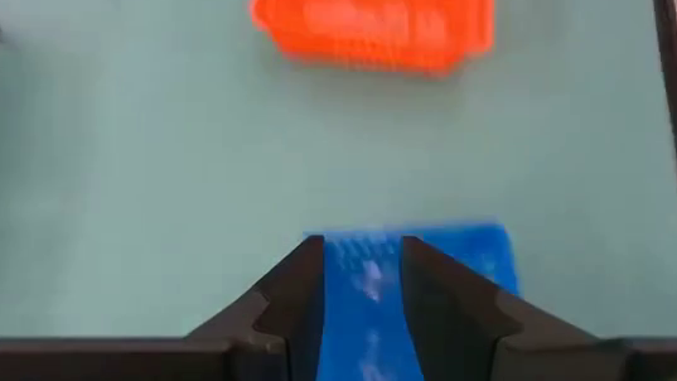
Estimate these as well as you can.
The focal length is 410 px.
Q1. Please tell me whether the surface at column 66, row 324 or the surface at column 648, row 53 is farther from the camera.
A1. the surface at column 648, row 53

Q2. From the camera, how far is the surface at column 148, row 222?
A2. 10.5 inches

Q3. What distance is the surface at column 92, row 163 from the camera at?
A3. 10.8 inches

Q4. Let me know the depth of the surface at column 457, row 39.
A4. 10.9 inches

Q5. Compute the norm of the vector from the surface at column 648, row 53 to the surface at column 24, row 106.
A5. 18.1 inches

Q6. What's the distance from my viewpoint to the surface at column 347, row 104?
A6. 11.4 inches

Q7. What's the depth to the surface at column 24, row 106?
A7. 11.1 inches

